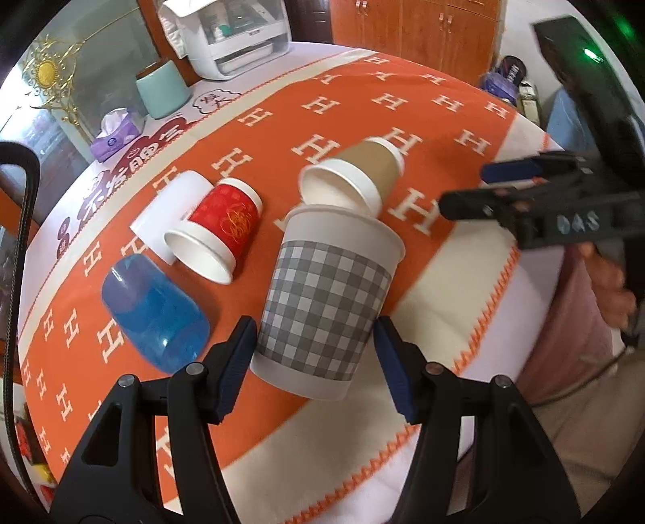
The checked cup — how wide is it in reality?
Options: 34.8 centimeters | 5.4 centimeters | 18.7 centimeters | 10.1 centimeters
5.4 centimeters
